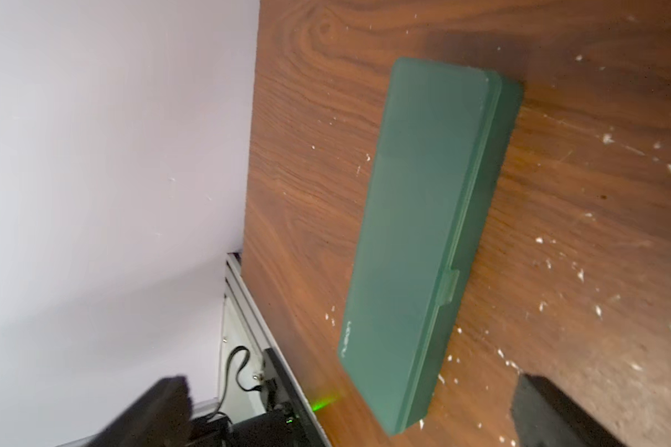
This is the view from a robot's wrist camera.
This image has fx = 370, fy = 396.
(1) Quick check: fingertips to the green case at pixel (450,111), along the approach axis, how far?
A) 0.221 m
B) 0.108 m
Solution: B)
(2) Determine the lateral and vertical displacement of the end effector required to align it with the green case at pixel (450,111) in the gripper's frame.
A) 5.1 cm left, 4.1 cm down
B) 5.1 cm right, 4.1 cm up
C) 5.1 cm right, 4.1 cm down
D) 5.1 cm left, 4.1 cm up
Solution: B)
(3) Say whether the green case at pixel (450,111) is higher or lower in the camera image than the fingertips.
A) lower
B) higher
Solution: B)
